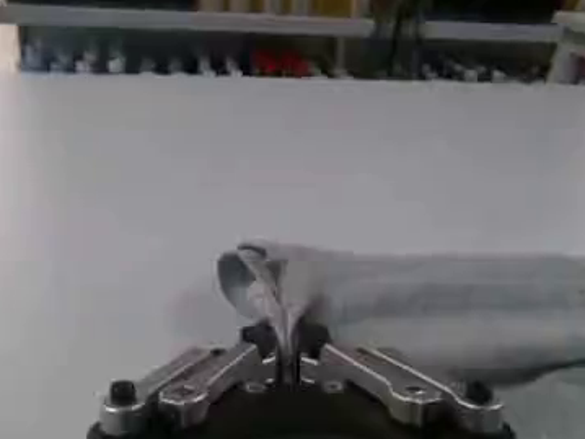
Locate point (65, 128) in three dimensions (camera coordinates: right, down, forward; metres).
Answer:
(-0.177, -0.071, 0.405)

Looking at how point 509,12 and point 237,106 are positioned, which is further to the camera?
point 509,12

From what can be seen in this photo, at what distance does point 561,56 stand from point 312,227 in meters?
1.22

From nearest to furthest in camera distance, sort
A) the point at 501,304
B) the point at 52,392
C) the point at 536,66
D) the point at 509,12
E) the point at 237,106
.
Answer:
the point at 52,392 < the point at 501,304 < the point at 237,106 < the point at 509,12 < the point at 536,66

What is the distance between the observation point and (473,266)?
0.28 m

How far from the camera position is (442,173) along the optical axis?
15.91 inches

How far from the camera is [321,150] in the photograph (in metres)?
0.42

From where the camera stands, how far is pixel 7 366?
20.2cm

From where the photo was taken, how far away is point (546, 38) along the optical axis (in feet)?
4.68

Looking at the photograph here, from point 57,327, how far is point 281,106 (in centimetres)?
32.6

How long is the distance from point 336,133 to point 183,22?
0.88 meters

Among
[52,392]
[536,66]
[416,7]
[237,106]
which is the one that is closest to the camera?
[52,392]

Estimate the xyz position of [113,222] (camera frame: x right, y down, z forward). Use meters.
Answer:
(-0.102, 0.002, 0.299)

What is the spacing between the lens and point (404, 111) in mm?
521

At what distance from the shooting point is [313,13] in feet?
4.27

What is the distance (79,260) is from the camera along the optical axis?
0.871 ft

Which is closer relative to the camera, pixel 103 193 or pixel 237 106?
pixel 103 193

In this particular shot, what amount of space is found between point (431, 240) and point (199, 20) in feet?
3.42

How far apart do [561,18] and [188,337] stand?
1.29 metres

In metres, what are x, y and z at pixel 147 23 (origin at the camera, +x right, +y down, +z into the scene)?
(-0.331, -0.445, 1.187)

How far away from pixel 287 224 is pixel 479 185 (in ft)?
0.52

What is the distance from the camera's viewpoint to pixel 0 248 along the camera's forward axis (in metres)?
0.27

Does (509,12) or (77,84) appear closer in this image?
(77,84)
